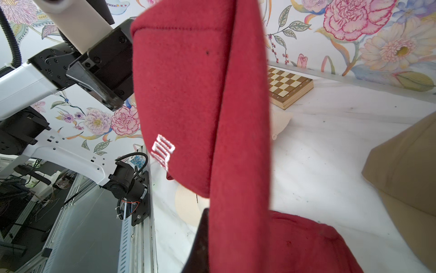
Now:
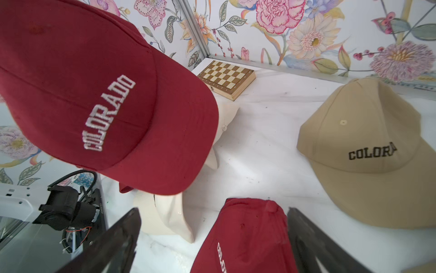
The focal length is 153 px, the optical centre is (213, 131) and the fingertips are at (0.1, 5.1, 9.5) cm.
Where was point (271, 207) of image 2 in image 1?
[328, 233]
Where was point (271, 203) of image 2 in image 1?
[328, 228]
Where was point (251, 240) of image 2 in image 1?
[298, 261]
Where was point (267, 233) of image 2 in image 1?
[322, 260]
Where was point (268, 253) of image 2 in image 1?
out of view
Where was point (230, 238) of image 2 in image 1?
[273, 252]
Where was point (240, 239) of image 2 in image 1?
[284, 257]
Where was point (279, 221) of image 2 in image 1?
[340, 250]
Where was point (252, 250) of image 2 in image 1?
[300, 271]
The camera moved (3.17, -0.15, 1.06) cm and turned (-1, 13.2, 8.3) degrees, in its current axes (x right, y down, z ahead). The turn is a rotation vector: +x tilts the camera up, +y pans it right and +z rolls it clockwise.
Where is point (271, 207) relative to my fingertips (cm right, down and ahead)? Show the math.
In image 1: (328, 233)
Lens distortion: small
Without the rotation = (328, 233) rotated by (1, -13.2, -8.3) degrees = (290, 203)
Parallax in x = 290 - 271 = 19 px
Pixels from centre = 290 - 213 = 77 px
Depth = (focal length * move right - pixels from centre * move ahead) / parallax = (153 * 3.17 - 77 * 1.06) / 19 = (485.01 - 81.62) / 19 = 403.39 / 19 = 21.2 cm
Right of the camera ~ 8.1 cm
Down from the camera ~ 9.9 cm
Offset = (right, down, depth) - fingertips = (8.1, 9.9, 21.2) - (0.1, 5.1, 9.5) = (8.0, 4.8, 11.7) cm
Would the fingertips close on that exact spot? no
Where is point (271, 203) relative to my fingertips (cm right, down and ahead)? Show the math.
In image 1: (328, 228)
Lens distortion: small
Without the rotation = (328, 228) rotated by (1, -13.2, -8.3) degrees = (290, 199)
Parallax in x = 290 - 271 = 19 px
Pixels from centre = 290 - 213 = 77 px
Depth = (focal length * move right - pixels from centre * move ahead) / parallax = (153 * 3.17 - 77 * 1.06) / 19 = (485.01 - 81.62) / 19 = 403.39 / 19 = 21.2 cm
Right of the camera ~ 8.1 cm
Down from the camera ~ 9.4 cm
Offset = (right, down, depth) - fingertips = (8.1, 9.4, 21.2) - (0.1, 5.1, 9.5) = (8.0, 4.3, 11.7) cm
Would the fingertips close on that exact spot? no
